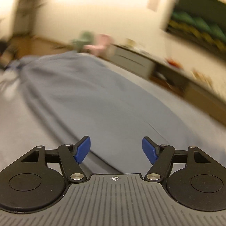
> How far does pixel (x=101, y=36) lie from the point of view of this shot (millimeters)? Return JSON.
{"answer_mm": 2121}
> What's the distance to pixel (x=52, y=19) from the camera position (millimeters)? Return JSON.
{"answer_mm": 2889}
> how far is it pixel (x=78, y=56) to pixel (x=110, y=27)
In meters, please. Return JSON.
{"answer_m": 1.971}
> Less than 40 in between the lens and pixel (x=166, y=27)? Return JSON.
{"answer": false}
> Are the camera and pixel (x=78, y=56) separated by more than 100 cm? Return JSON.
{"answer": false}
